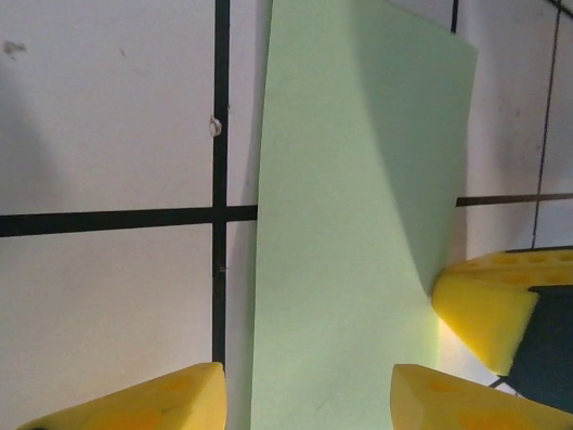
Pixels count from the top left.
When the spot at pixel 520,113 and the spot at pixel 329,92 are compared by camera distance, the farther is the spot at pixel 520,113.
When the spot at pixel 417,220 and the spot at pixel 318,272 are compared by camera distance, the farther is the spot at pixel 417,220.
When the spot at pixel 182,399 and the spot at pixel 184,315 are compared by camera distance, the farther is the spot at pixel 184,315.
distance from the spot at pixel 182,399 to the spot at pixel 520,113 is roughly 20.3 centimetres
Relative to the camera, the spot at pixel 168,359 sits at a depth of 10.2 centimetres.
